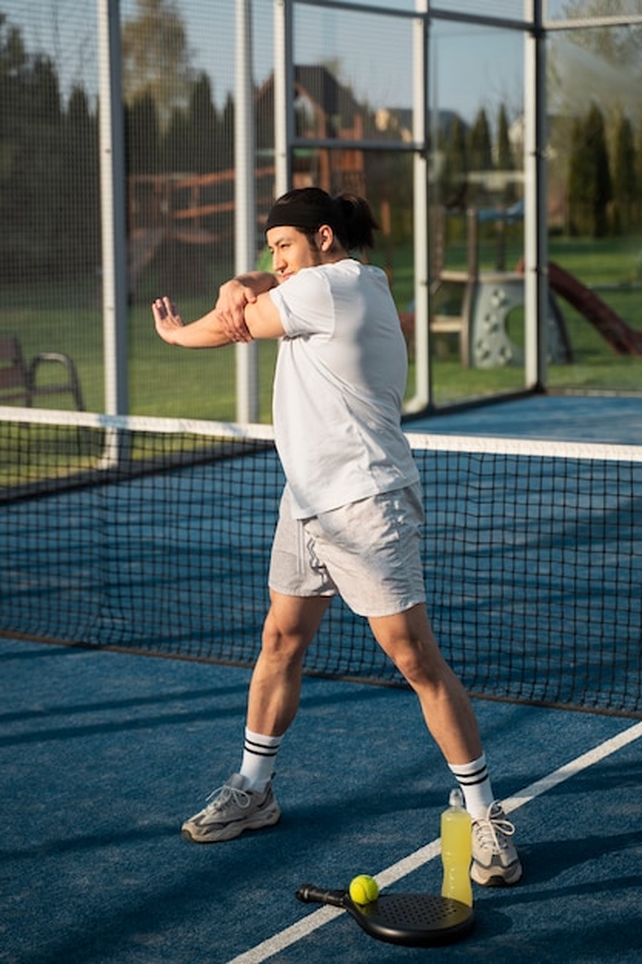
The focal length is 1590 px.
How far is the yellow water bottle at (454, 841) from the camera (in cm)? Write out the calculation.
Edges: (456, 789), (457, 902)
Physical size ≈ 32.3 cm
Size in the image = sqrt((457 - 456)^2 + (902 - 789)^2) = 113 px
Depth = focal length * physical size / size in the image = 1590 * 32.3 / 113 = 454.5 cm
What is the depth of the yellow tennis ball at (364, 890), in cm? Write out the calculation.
Edges: (363, 874), (363, 906)
Physical size ≈ 9.1 cm
Size in the image = 906 - 874 = 32 px
Depth = focal length * physical size / size in the image = 1590 * 9.1 / 32 = 452.2 cm
